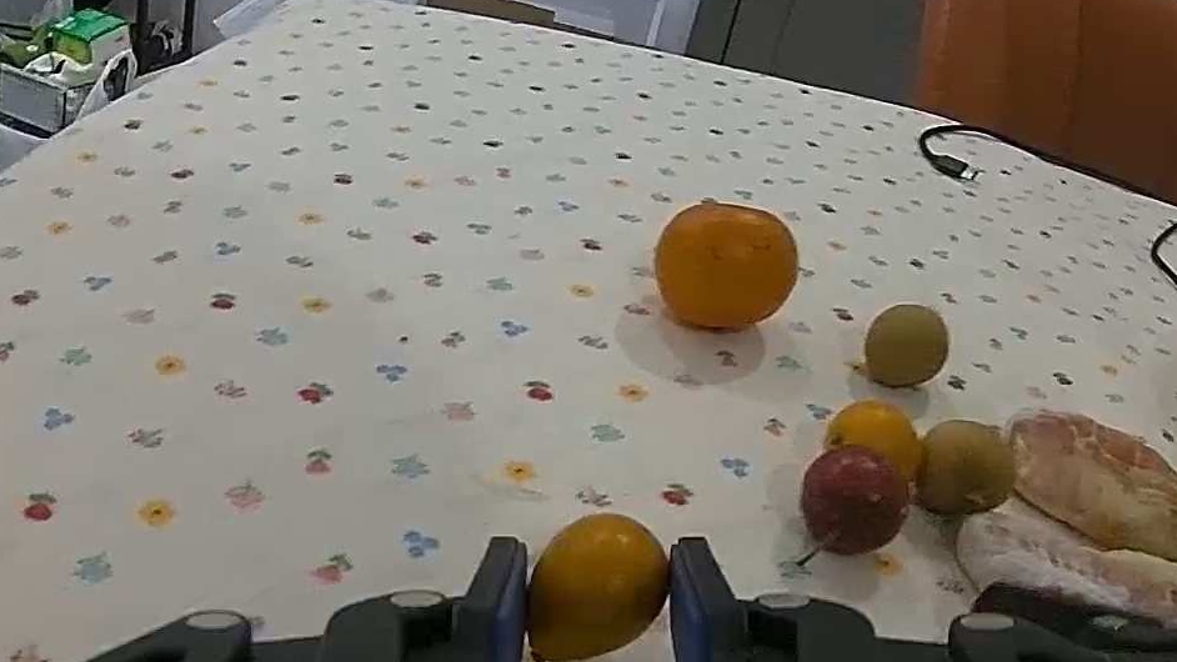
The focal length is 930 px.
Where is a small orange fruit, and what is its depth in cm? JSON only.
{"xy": [727, 264], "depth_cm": 26.7}
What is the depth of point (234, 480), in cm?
18.6
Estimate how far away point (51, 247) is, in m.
0.238
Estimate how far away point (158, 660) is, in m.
0.085
